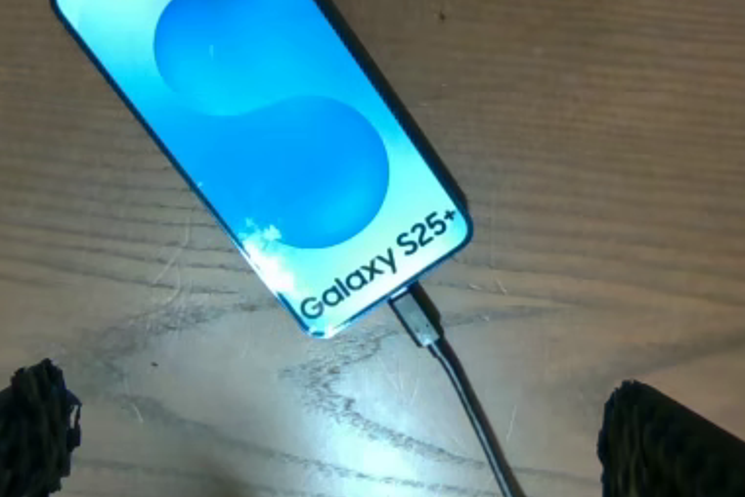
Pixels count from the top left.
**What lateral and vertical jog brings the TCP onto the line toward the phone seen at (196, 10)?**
Slide 4.7 cm left and 3.4 cm up.

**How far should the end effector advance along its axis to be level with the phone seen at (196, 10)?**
Something like 14.6 cm.

